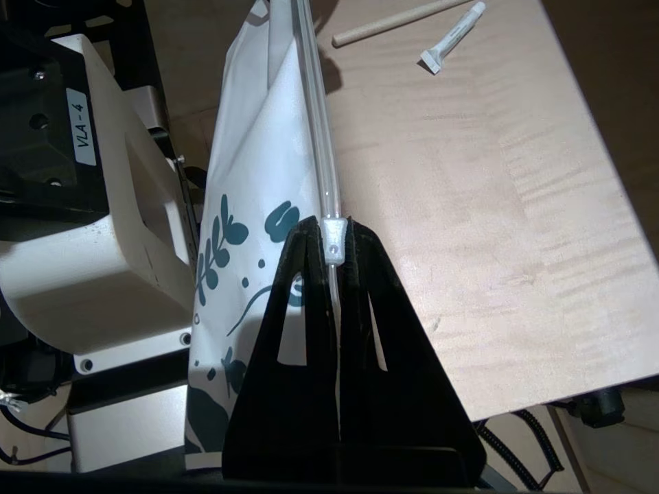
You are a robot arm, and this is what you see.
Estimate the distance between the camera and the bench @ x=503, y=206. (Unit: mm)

roughly 347 mm

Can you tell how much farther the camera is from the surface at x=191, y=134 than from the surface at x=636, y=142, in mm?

roughly 843 mm

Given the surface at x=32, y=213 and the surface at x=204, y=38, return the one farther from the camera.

the surface at x=204, y=38

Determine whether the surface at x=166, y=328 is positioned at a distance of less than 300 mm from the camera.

no

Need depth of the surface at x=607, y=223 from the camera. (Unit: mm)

roughly 346 mm

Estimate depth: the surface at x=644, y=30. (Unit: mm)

roughly 384 mm

